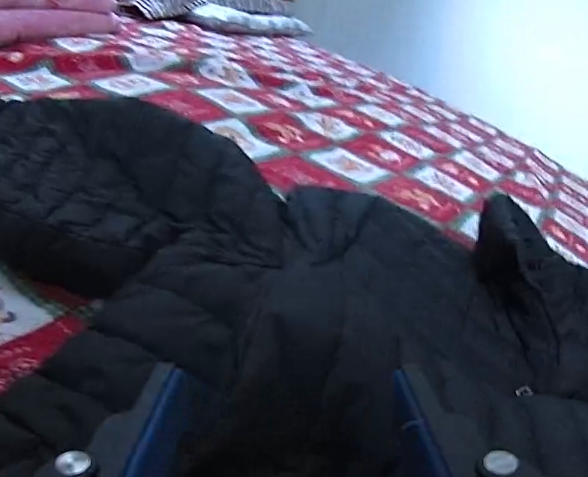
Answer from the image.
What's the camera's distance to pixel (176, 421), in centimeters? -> 10.1 centimeters.
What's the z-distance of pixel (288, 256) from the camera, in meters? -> 0.247 meters.
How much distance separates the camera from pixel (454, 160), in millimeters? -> 627 millimeters.
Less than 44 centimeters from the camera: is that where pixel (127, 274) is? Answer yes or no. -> Yes.
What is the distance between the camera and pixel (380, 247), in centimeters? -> 28.9 centimeters.
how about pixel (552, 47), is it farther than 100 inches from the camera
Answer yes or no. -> No.
